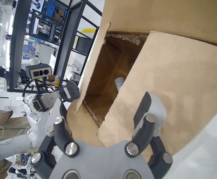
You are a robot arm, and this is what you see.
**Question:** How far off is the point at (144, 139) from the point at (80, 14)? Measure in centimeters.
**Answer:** 80.3 cm.

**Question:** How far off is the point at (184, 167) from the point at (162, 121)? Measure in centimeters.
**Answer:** 27.8 cm.

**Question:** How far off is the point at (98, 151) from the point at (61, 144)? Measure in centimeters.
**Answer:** 3.0 cm.

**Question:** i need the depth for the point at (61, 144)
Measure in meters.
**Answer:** 0.064 m.

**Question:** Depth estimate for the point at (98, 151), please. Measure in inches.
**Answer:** 2.4 in.

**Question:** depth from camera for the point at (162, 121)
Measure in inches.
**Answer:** 2.9 in.

